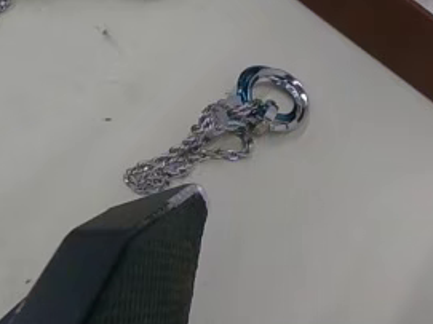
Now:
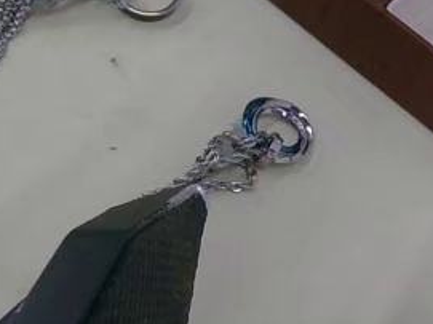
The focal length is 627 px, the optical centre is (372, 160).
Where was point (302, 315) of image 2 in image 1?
[302, 279]
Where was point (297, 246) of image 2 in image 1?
[296, 212]
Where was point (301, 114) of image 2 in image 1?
[295, 81]
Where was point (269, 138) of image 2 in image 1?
[264, 105]
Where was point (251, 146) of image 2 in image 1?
[246, 113]
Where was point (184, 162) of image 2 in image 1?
[180, 132]
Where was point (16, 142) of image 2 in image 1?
[9, 115]
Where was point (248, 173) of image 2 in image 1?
[244, 141]
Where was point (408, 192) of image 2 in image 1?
[405, 158]
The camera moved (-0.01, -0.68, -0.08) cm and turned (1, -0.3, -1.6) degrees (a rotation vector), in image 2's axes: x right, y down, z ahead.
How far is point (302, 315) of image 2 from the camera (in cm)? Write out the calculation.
In image 1: (302, 279)
Lens distortion: small
Without the rotation = (302, 279) rotated by (-1, 0.3, 1.6) degrees = (302, 288)
Disparity in y = 288 - 315 = -27 px
Pixels from centre = 288 - 160 = 128 px
Depth = (focal length × move down - pixels from centre × move ahead) / disparity = (627 × (-0.68) - 128 × (-0.08)) / (-27) = (-426.36 - (-10.24)) / (-27) = -416.12 / (-27) = 15.4 cm
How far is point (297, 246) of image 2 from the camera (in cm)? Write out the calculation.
In image 1: (296, 212)
Lens distortion: small
Without the rotation = (296, 212) rotated by (-1, 0.3, 1.6) degrees = (298, 221)
Disparity in y = 221 - 246 = -25 px
Pixels from centre = 221 - 160 = 61 px
Depth = (focal length × move down - pixels from centre × move ahead) / disparity = (627 × (-0.68) - 61 × (-0.08)) / (-25) = (-426.36 - (-4.88)) / (-25) = -421.48 / (-25) = 16.9 cm
